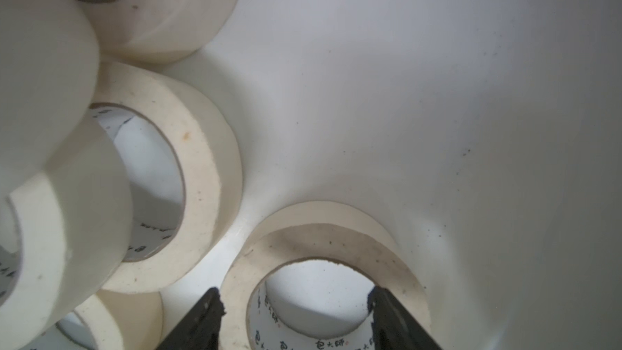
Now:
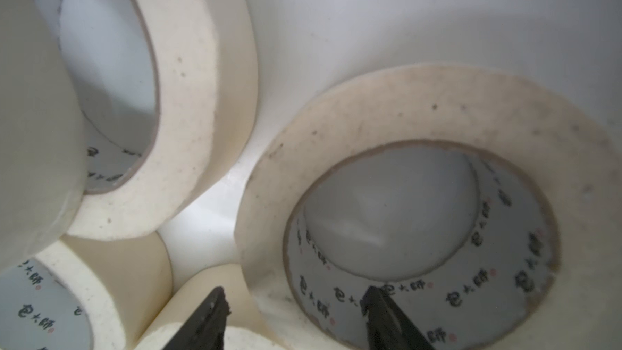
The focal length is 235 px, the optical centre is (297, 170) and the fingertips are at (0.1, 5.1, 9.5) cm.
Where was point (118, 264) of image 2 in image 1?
[131, 313]
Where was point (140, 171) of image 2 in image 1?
[164, 249]
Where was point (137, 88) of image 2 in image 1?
[160, 184]
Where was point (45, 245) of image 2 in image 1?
[87, 297]
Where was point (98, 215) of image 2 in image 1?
[128, 276]
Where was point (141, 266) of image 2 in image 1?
[144, 315]
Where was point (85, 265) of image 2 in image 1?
[108, 312]
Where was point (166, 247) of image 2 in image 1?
[164, 302]
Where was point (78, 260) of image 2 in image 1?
[103, 308]
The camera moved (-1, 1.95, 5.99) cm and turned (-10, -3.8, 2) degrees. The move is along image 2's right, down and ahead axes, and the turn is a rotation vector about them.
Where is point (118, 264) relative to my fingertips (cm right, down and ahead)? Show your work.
Same point in image 1: (131, 313)
Lens distortion: small
With the camera's turn undone = (131, 313) rotated by (10, 3.8, -2) degrees = (169, 262)
Shift in x = 169 - 118 = 51 px
Pixels from centre = 169 - 297 = -128 px
Depth = (focal length * move right - pixels from centre * move ahead) / shift = (235 * (-1) - (-128) * 5.99) / 51 = (-235 - (-766.72)) / 51 = 531.72 / 51 = 10.4 cm
Right of the camera ≈ -8.0 cm
Down from the camera ≈ 3.9 cm
From the fingertips = (right, down, depth) - fingertips = (-8.0, 3.9, 10.4) - (0.1, 5.1, 9.5) = (-8.1, -1.2, 0.9) cm
Between the fingers? no
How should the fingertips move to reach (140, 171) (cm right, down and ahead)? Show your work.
Same point in image 1: (164, 249)
Lens distortion: small
With the camera's turn undone = (164, 249) rotated by (10, 3.8, -2) degrees = (191, 208)
Shift in x = 191 - 140 = 51 px
Pixels from centre = 191 - 297 = -106 px
Depth = (focal length * move right - pixels from centre * move ahead) / shift = (235 * (-1) - (-106) * 5.99) / 51 = (-235 - (-634.94)) / 51 = 399.94 / 51 = 7.8 cm
Right of the camera = (x - centre x) * depth / focal length = (140 - 297) * 7.8 / 235 = -5.2 cm
Down from the camera = (y - centre y) * depth / focal length = (171 - 170) * 7.8 / 235 = 0.0 cm
From the fingertips = (right, down, depth) - fingertips = (-5.2, 0.0, 7.8) - (0.1, 5.1, 9.5) = (-5.3, -5.1, -1.7) cm
Between the fingers? no
